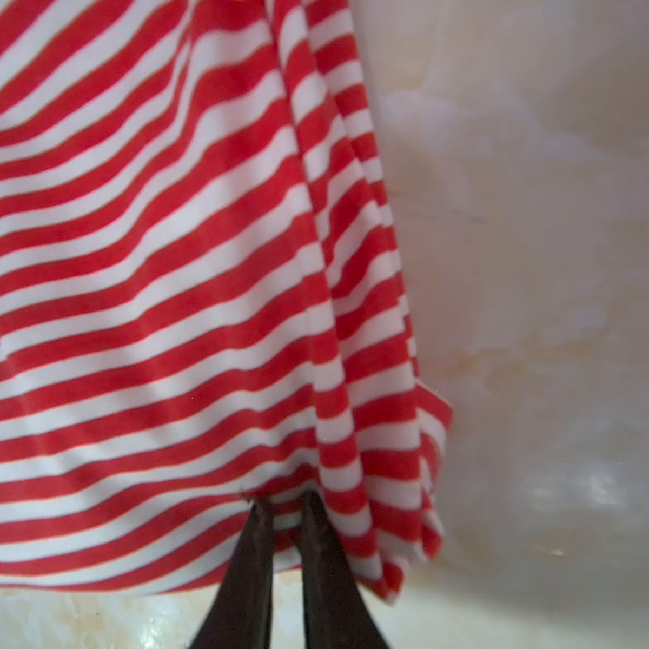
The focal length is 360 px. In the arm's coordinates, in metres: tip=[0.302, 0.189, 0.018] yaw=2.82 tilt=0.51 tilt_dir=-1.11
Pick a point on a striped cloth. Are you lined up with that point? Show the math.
Striped cloth: pixel (121, 348)
Going straight down, the gripper lands at: (283, 517)
Error right in the picture ≈ -0.045 m
Error up in the picture ≈ 0.040 m
Picture right, in the arm's axes = (cos(yaw), sin(yaw)) = (cos(2.82), sin(2.82)) = (-0.949, 0.316)
Picture up, in the arm's axes = (-sin(yaw), cos(yaw)) = (-0.316, -0.949)
Move = error right × picture right + error up × picture up = -0.045 × (-0.949, 0.316) + 0.040 × (-0.316, -0.949) = (0.030, -0.052) m
Target = tip + move = (0.302, 0.189) + (0.030, -0.052) = (0.332, 0.137) m
Length of the move = √(0.030² + (-0.052)²) = 0.060 m
Lined up (within 0.02 m)? 0.060 ≥ 0.02, so no
